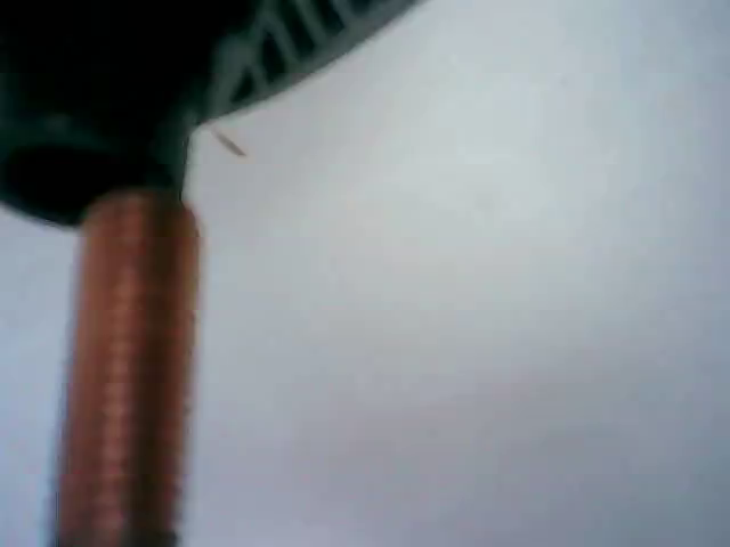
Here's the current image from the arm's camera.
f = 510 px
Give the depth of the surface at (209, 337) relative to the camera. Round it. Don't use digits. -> twenty centimetres
